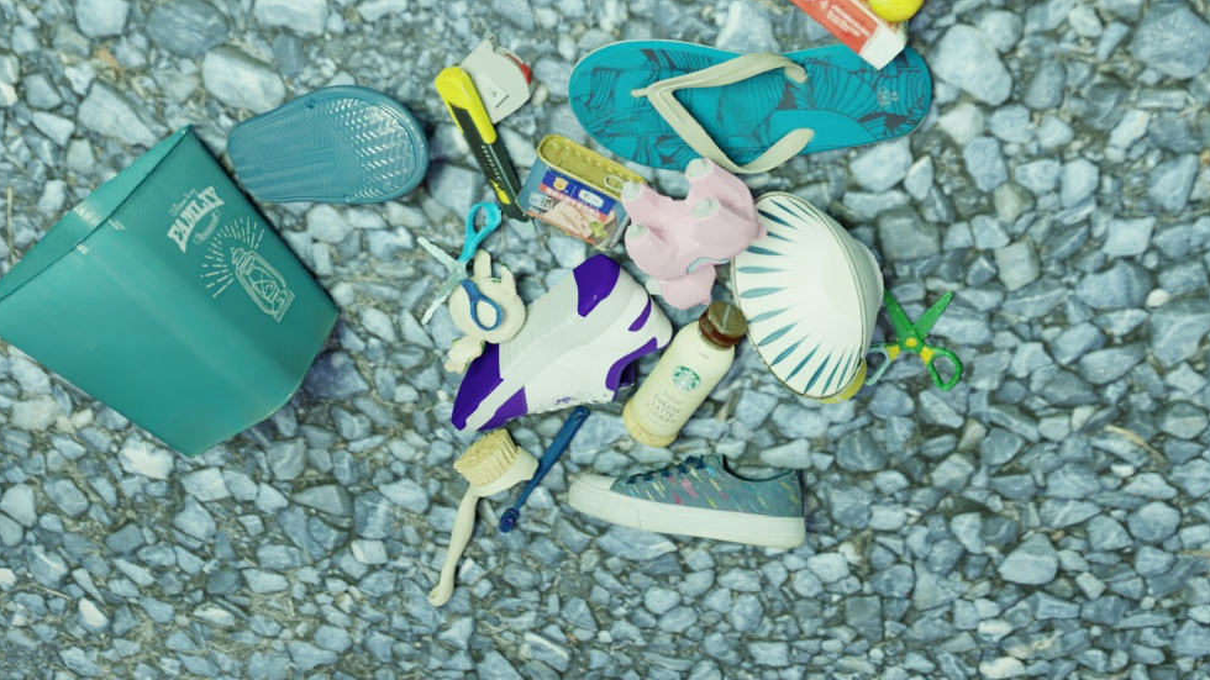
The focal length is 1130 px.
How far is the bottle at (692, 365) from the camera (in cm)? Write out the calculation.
Edges: (735, 307), (637, 441)
Real size parallel to the image plane ~ 15.2 cm
Size in the image = sqrt((735 - 637)**2 + (441 - 307)**2) = 166 px
Depth = focal length * real size / size in the image = 1130 * 15.2 / 166 = 103.5 cm
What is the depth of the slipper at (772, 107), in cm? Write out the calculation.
Edges: (568, 98), (930, 109)
Real size parallel to the image plane ~ 29.0 cm
Size in the image = sqrt((930 - 568)**2 + (109 - 98)**2) = 362 px
Depth = focal length * real size / size in the image = 1130 * 29.0 / 362 = 90.5 cm
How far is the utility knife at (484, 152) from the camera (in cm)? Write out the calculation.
Edges: (446, 68), (525, 222)
Real size parallel to the image plane ~ 14.8 cm
Size in the image = sqrt((525 - 446)**2 + (222 - 68)**2) = 173 px
Depth = focal length * real size / size in the image = 1130 * 14.8 / 173 = 96.7 cm
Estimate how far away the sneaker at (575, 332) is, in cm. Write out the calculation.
Edges: (464, 430), (628, 272)
Real size parallel to the image plane ~ 21.0 cm
Size in the image = sqrt((628 - 464)**2 + (430 - 272)**2) = 228 px
Depth = focal length * real size / size in the image = 1130 * 21.0 / 228 = 104.1 cm
